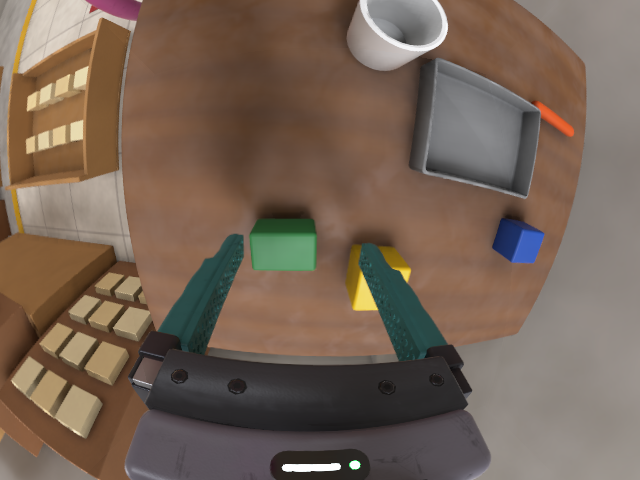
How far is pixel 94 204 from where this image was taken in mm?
905

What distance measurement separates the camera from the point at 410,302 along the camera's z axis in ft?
0.347

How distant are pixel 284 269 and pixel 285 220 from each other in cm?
4.3

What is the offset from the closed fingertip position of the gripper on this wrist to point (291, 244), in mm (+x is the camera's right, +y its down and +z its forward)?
(-9, -3, 16)

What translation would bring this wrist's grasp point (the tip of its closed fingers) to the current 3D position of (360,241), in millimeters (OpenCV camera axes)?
(50, -5, 61)

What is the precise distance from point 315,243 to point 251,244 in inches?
1.93

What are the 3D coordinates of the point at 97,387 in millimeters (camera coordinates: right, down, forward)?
(-647, 429, 406)

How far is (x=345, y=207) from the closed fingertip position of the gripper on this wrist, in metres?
0.068

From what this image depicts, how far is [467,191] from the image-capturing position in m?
0.216

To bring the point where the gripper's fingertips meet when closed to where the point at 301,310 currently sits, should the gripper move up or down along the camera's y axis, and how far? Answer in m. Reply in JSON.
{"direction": "down", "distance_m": 0.069}

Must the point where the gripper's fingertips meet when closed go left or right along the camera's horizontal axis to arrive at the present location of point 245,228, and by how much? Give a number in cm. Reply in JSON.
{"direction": "left", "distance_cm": 5.6}

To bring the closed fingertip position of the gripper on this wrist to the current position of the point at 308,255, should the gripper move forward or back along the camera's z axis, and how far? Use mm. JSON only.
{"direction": "forward", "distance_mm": 21}

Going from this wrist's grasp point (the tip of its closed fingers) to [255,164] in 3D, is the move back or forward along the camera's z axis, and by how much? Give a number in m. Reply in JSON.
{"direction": "forward", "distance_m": 0.027}

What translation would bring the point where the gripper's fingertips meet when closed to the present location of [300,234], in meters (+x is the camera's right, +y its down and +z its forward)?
(-0.003, -0.011, 0.014)

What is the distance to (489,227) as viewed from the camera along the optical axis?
234 millimetres

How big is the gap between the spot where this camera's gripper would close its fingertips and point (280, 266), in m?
0.033

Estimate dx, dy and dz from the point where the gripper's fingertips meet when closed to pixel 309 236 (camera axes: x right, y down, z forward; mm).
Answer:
(4, -9, 15)

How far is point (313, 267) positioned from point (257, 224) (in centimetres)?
5.8

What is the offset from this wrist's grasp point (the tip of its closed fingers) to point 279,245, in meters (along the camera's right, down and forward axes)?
(-0.019, -0.003, 0.016)

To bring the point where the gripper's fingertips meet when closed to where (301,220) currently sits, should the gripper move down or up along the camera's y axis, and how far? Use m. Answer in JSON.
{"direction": "up", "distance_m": 0.023}
